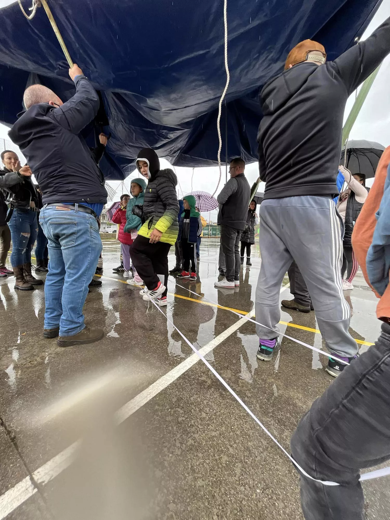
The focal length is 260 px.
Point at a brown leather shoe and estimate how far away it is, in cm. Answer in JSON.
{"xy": [81, 337], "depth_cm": 167.5}
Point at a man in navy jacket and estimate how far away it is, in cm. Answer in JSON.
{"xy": [64, 199], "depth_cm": 159.7}
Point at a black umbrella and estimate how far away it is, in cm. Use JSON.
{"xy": [362, 157], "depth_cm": 341.3}
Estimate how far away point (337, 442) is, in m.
0.704
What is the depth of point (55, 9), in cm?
163.5
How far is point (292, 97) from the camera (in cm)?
135.7
